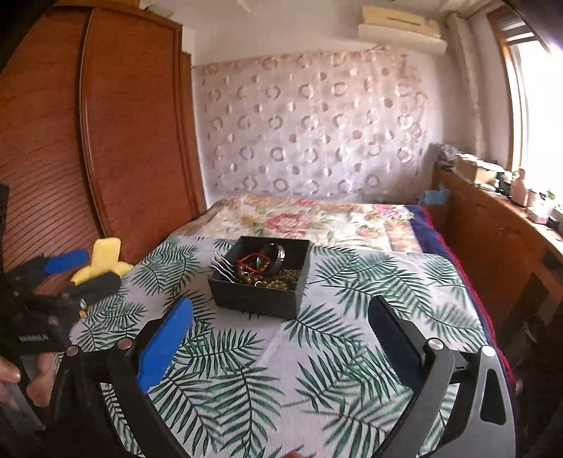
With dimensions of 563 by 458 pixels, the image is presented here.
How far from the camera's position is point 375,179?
1919 mm

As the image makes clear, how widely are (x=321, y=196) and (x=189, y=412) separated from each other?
84.19 inches

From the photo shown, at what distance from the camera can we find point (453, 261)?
0.75 metres

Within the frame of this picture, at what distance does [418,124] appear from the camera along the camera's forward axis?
1.54m

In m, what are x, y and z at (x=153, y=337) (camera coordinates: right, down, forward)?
(-0.051, 0.040, 0.070)

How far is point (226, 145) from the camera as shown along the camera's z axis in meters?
2.10

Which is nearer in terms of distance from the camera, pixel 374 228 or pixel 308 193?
pixel 374 228

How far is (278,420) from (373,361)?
12.9cm

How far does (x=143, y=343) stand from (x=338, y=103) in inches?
84.16

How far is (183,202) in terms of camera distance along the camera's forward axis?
1.31 meters

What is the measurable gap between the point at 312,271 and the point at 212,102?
7.409ft

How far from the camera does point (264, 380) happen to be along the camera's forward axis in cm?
20.7

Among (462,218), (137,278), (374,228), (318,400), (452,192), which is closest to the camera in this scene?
(318,400)

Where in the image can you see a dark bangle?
[274,254]

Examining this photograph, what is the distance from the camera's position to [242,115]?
191.4cm

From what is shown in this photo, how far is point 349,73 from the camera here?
4.902ft

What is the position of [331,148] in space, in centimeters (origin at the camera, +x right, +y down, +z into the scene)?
(48.9, -84.4, 190.0)

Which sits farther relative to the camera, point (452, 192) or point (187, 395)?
point (452, 192)
